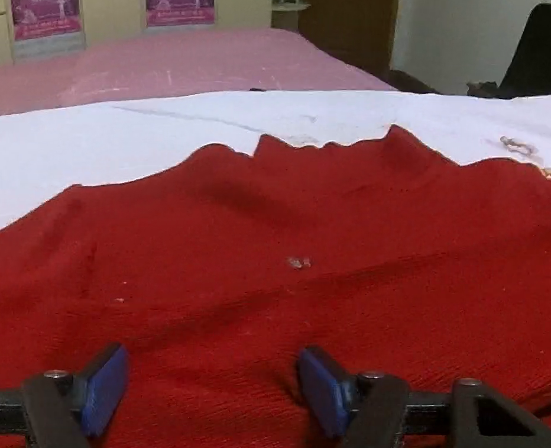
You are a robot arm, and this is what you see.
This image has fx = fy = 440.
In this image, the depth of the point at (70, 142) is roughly 30.6 cm.
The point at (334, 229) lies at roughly 23.5 cm from the camera.
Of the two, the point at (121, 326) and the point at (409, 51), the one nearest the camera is the point at (121, 326).
